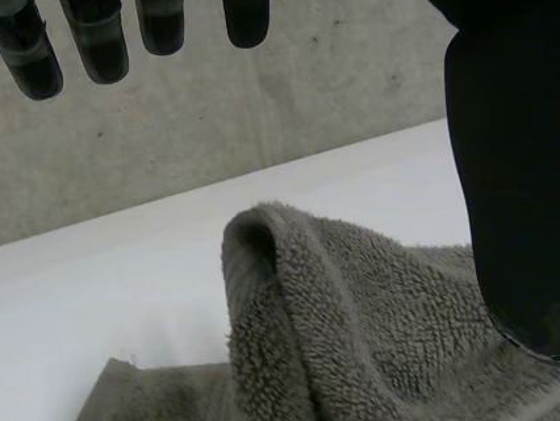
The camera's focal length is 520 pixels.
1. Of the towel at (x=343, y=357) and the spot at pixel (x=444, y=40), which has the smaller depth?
The towel at (x=343, y=357)
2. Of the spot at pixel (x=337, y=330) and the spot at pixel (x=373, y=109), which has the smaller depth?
The spot at pixel (x=337, y=330)
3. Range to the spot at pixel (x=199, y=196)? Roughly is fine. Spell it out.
Sixty-six centimetres
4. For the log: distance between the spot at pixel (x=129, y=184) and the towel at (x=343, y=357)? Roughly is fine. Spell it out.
Fifty-four centimetres
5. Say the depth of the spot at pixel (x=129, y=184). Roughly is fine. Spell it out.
Sixty-seven centimetres
